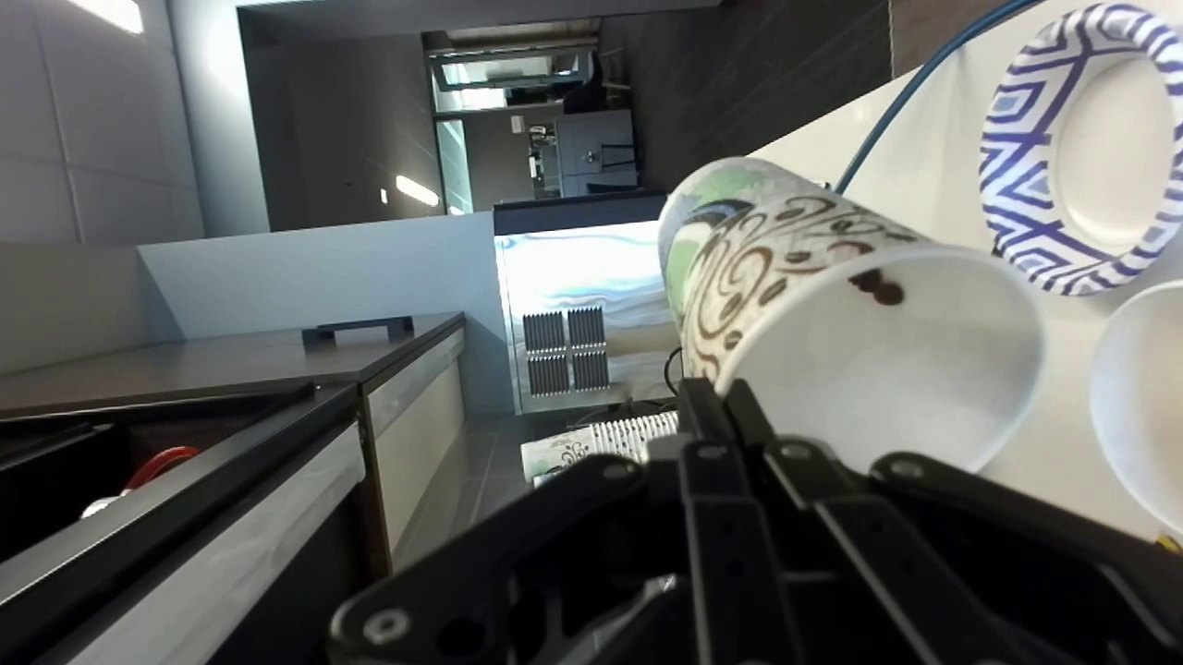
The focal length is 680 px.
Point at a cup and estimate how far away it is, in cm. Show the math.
Location: (872, 324)
Endpoints: (660, 253), (1029, 406)
Span in the image = √((1029 - 660)² + (406 - 253)²) = 399 px
True span ≈ 11.6 cm
Depth = focal length × true span / span in the image = 680 × 11.6 / 399 = 19.8 cm
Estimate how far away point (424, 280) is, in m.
2.250
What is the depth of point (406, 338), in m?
1.542
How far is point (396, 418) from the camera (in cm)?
129.3
